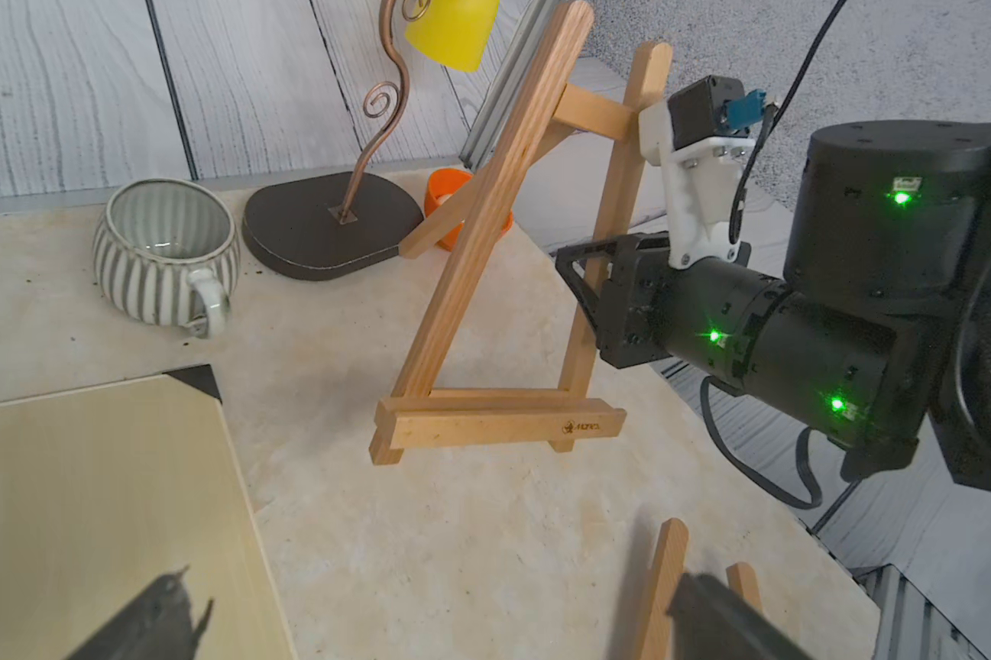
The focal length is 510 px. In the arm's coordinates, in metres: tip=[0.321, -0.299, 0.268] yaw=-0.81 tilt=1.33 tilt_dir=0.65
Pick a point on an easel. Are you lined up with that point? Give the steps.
Easel: at (480, 228)
Where the gripper would land, going straight down: below the image
Gap right in the image ≈ 0.055 m
Gap up in the image ≈ 0.197 m
Image right, in the arm's axes = (cos(yaw), sin(yaw)) = (cos(-0.81), sin(-0.81)) = (0.689, -0.724)
Image up, in the arm's axes = (-sin(yaw), cos(yaw)) = (0.724, 0.689)
Move = gap right × image right + gap up × image up = 0.055 × (0.689, -0.724) + 0.197 × (0.724, 0.689) = (0.181, 0.096) m
New position = tip + move = (0.321, -0.299) + (0.181, 0.096) = (0.502, -0.203) m
Length of the move = √(0.181² + 0.096²) = 0.205 m
Lined up (within 0.02 m)? 0.205 ≥ 0.02, so no
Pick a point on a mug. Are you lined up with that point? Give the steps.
Mug: at (161, 259)
Where the gripper would land, going straight down: below the image
Gap right in the image ≈ -0.117 m
Gap up in the image ≈ 0.240 m
Image right, in the arm's axes = (cos(yaw), sin(yaw)) = (cos(-0.81), sin(-0.81)) = (0.689, -0.724)
Image up, in the arm's axes = (-sin(yaw), cos(yaw)) = (0.724, 0.689)
Move = gap right × image right + gap up × image up = -0.117 × (0.689, -0.724) + 0.240 × (0.724, 0.689) = (0.093, 0.250) m
New position = tip + move = (0.321, -0.299) + (0.093, 0.250) = (0.414, -0.049) m
Length of the move = √(0.093² + 0.250²) = 0.267 m
Lined up (within 0.02 m)? 0.267 ≥ 0.02, so no
